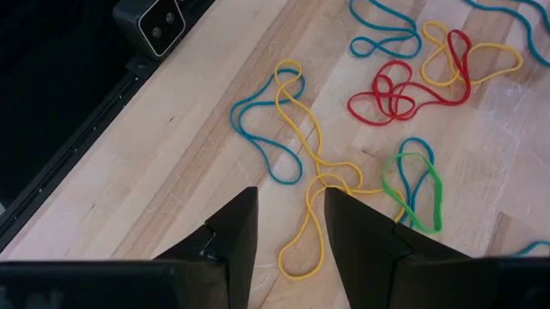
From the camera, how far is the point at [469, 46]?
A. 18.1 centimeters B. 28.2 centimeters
B. 28.2 centimeters
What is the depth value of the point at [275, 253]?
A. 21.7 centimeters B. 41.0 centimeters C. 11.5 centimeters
A. 21.7 centimeters
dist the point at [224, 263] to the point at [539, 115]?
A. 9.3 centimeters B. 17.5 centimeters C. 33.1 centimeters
C. 33.1 centimeters
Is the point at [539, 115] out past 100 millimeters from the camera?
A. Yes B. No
A. Yes
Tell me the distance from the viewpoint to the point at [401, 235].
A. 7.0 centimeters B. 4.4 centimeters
A. 7.0 centimeters
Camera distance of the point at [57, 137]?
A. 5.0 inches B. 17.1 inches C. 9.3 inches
C. 9.3 inches
